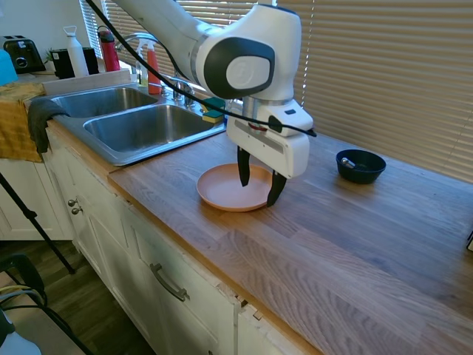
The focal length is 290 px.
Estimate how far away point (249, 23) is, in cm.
40.4
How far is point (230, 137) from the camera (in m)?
0.613
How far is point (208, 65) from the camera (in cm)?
39.1
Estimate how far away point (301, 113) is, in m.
0.482
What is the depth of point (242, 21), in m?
0.410
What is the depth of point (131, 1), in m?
0.391
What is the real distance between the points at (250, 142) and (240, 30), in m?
0.212
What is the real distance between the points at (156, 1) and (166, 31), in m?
0.043
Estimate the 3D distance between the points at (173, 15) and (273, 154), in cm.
27.1
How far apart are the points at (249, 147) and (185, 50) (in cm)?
21.1
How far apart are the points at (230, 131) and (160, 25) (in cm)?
23.9
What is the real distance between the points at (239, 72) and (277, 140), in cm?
14.3
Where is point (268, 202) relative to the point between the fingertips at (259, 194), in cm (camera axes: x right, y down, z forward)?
1.6, 1.4, -4.0
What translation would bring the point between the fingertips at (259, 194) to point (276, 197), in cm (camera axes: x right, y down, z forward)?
3.2, 0.5, -4.5
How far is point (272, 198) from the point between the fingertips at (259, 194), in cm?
5.8
